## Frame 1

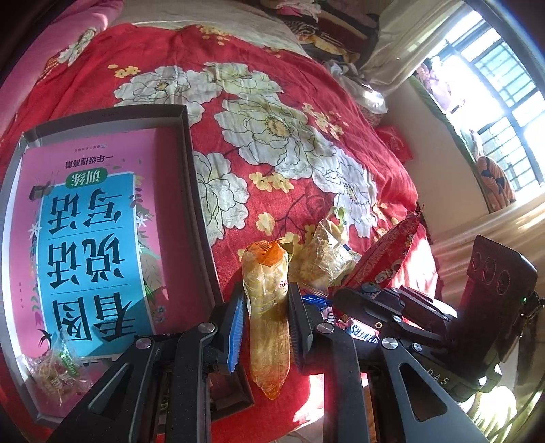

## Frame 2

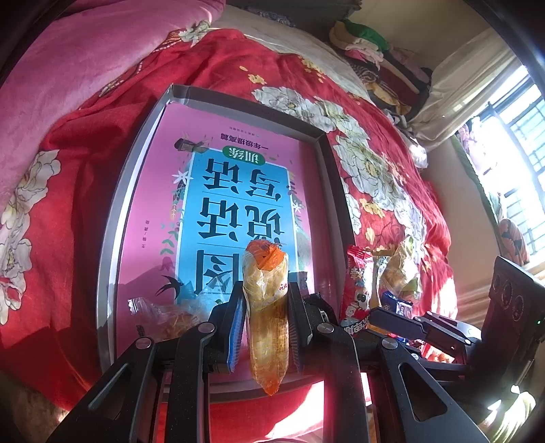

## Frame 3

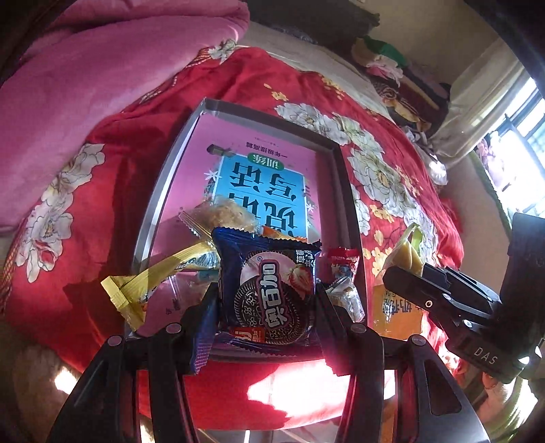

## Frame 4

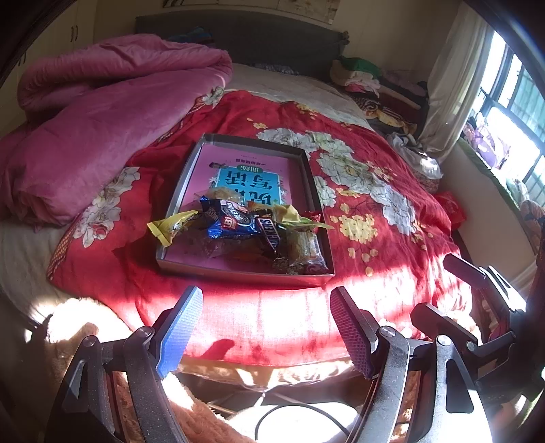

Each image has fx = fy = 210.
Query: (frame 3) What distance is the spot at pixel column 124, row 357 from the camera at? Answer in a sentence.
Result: It's 5.6 cm away.
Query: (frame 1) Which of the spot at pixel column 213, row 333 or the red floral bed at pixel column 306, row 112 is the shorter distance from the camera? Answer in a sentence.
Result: It looks like the spot at pixel column 213, row 333 is nearer.
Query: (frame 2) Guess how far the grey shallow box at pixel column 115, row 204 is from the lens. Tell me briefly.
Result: Looks like 12.4 cm.
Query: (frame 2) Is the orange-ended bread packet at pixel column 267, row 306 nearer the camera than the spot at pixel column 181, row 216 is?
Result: yep
